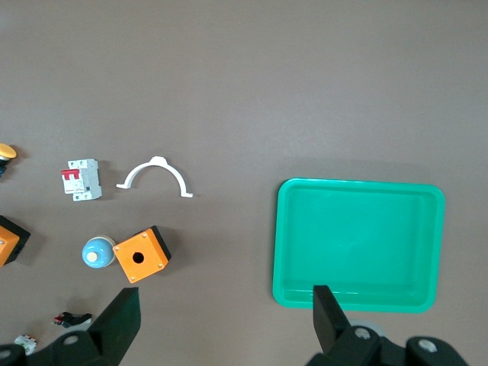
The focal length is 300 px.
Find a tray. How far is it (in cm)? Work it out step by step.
Location: (363, 239)
Edge pixels: (275, 241), (440, 250)
Span in pixels = √((440 - 275)² + (250 - 241)²) = 165 px
Real span ≈ 33.3 cm
Distance from the camera = focal length · real span / span in pixels = 300 · 33.3 / 165 = 60.5 cm
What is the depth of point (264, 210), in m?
0.606
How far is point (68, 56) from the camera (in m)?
0.580
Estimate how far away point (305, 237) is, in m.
0.610
